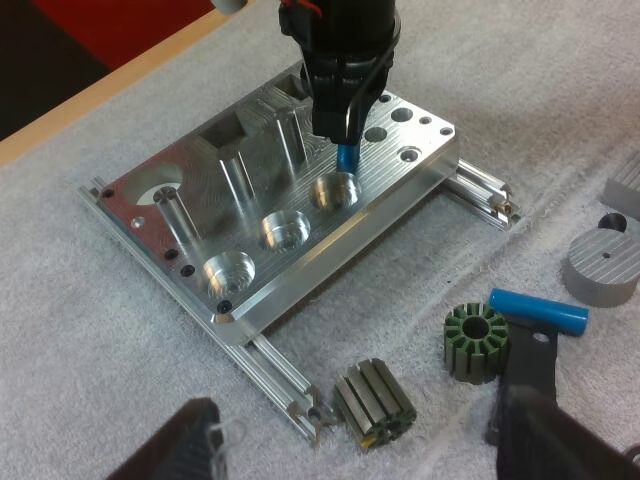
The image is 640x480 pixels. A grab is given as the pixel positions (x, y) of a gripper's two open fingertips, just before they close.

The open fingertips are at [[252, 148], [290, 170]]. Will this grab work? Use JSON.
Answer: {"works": false, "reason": "slips"}

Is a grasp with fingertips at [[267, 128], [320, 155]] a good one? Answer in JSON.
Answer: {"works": true}

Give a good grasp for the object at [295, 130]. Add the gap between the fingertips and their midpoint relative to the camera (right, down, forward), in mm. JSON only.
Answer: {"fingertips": [[269, 149], [315, 137]], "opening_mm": 38, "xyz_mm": [-32, -85, 481]}

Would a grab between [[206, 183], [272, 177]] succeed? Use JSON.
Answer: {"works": true}

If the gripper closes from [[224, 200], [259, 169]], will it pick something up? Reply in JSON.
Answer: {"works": true}

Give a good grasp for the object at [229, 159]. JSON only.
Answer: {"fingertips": [[214, 191], [262, 174]]}

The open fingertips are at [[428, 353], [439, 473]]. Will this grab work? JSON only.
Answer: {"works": false, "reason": "slips"}

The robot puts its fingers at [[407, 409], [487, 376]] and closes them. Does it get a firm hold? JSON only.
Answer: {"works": false, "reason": "finger_hits_object"}

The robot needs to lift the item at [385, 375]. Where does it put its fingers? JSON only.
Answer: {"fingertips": [[332, 433], [413, 387]]}

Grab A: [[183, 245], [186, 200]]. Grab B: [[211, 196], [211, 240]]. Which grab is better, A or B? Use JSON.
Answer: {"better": "A", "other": "slips"}

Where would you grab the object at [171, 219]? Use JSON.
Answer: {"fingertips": [[155, 235], [204, 211]]}

